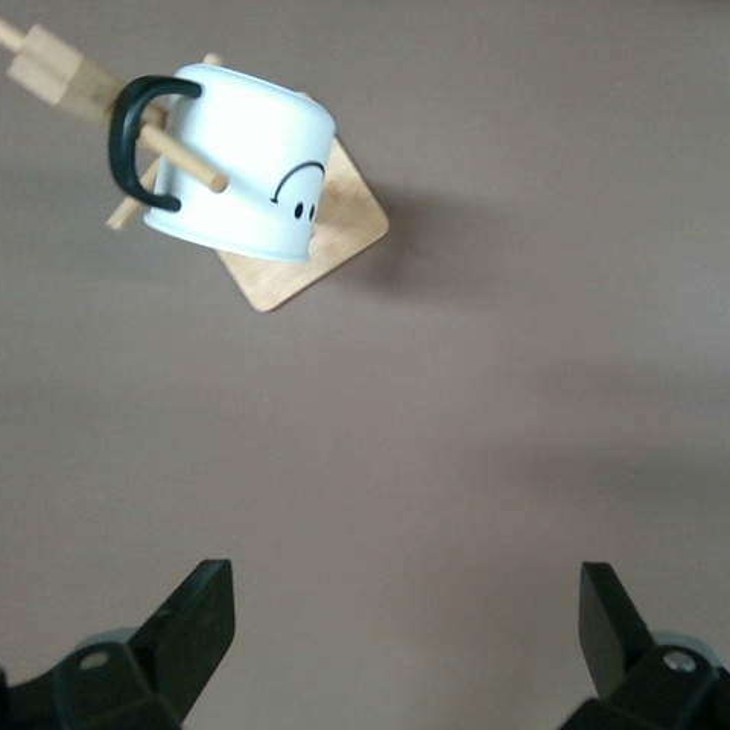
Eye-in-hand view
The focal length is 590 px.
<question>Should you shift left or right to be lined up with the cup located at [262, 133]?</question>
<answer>Left, no doubt.</answer>
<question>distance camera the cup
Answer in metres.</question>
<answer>Roughly 0.296 m.</answer>
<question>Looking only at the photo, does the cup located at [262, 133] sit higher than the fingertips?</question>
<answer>Yes.</answer>
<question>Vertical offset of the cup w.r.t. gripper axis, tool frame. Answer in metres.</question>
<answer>Offset is 0.170 m up.</answer>
